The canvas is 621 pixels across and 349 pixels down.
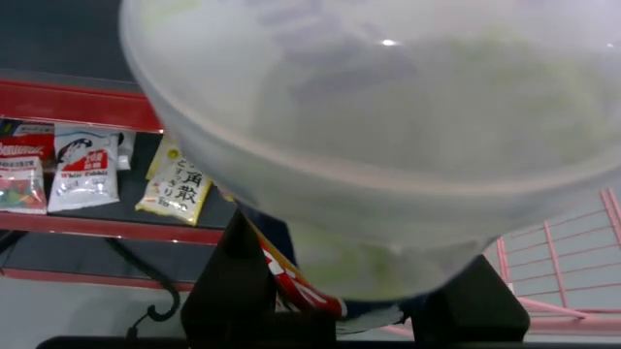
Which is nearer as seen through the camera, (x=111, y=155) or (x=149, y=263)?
(x=111, y=155)

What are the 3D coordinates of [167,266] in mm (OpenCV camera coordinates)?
(-434, 282, 996)

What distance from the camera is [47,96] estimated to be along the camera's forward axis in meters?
0.303

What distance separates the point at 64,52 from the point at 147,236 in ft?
1.506

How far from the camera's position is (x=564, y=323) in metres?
0.436

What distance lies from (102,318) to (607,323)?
3.995 feet

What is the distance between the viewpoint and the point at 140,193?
68.6 cm

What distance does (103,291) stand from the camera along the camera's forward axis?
1033 mm

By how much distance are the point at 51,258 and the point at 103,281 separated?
0.172 meters

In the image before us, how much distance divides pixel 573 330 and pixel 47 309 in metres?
1.332

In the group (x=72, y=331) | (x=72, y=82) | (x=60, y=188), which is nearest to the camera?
(x=72, y=82)

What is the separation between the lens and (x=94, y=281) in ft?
3.261

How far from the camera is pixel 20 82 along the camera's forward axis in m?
0.299

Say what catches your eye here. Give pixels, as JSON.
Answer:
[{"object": "clear-lidded can", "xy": [389, 145]}]

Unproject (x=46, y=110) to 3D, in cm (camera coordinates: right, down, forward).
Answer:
(-25.4, -6.5, 31.1)

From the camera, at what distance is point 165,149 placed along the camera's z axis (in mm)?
711

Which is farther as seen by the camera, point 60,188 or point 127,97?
point 60,188

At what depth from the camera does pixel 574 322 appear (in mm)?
425
